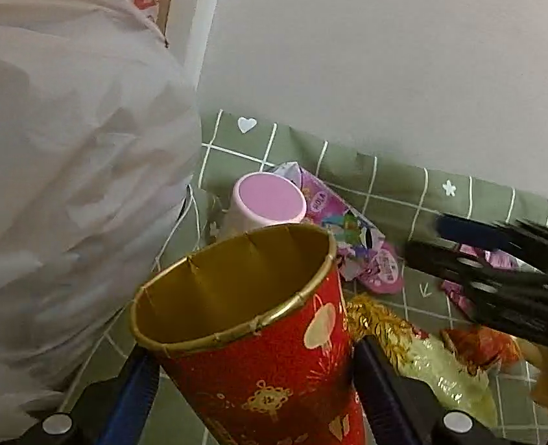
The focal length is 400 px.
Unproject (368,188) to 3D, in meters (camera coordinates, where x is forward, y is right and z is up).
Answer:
(0.327, 0.079, 0.029)

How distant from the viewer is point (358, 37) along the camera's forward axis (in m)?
0.27

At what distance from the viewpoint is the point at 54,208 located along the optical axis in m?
0.10

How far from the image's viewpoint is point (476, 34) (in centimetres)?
24.9

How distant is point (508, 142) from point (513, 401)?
22.7 centimetres

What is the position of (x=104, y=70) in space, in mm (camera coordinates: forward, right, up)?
(109, -52, 48)

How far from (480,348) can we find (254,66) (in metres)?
0.28

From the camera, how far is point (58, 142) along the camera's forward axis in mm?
95

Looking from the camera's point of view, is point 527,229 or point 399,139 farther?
point 399,139

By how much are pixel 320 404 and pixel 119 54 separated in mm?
127

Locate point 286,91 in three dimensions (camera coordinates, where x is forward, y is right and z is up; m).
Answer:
(0.306, 0.010, 0.105)

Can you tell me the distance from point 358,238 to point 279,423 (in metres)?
0.23

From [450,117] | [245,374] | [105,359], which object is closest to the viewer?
[245,374]

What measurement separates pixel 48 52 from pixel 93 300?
0.11 metres

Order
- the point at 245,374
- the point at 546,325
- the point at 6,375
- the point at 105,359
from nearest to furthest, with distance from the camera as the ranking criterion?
the point at 245,374, the point at 6,375, the point at 546,325, the point at 105,359

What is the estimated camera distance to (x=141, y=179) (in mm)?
138

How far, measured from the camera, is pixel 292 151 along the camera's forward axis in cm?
32.8

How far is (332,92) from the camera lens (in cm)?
30.2

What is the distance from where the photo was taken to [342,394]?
0.11 m

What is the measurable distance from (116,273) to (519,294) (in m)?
0.19

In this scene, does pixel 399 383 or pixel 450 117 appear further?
pixel 450 117

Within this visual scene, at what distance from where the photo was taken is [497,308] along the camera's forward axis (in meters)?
0.17

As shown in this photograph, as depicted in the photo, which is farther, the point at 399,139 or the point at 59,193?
the point at 399,139
